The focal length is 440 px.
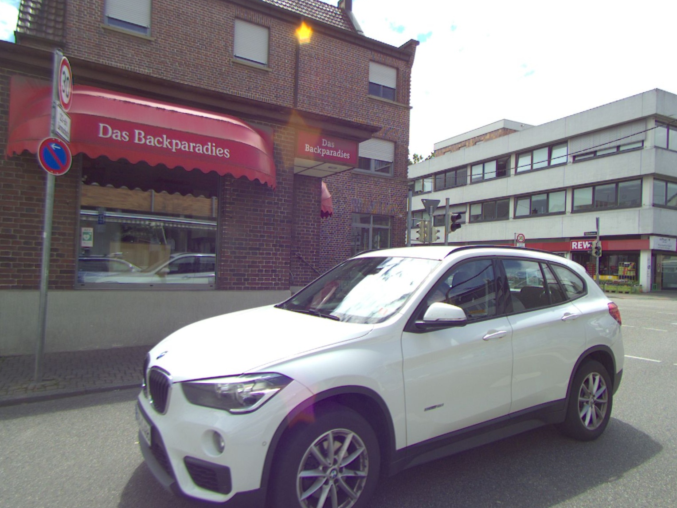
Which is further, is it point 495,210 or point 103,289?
point 495,210

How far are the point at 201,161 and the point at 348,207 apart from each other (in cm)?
1089

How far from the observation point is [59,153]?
16.6 feet

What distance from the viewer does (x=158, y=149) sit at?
5.96 meters

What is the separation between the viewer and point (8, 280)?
5889mm

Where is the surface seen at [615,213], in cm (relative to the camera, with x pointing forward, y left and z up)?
(3011, -1836, 261)

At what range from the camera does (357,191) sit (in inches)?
672

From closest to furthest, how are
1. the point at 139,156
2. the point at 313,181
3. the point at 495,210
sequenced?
1. the point at 139,156
2. the point at 313,181
3. the point at 495,210

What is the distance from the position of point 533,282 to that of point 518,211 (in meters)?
37.0

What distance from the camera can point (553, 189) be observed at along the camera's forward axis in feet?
115

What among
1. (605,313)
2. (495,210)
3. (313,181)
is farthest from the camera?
(495,210)

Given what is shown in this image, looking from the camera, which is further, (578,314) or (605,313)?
(605,313)

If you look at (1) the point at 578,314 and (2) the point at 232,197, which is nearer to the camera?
(1) the point at 578,314

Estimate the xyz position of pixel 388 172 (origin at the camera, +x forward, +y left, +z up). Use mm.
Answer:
(18052, -2021, 3202)

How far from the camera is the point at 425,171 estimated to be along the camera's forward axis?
47965 mm

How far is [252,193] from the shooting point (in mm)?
7851

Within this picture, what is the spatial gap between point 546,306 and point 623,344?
1.30 m

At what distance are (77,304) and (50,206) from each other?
141 centimetres

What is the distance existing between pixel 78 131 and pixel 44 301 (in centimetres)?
243

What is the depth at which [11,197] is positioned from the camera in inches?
232

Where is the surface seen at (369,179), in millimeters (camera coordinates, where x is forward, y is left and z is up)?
(17411, -1193, 2840)

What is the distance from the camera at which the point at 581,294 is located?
405cm

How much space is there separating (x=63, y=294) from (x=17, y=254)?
79 cm
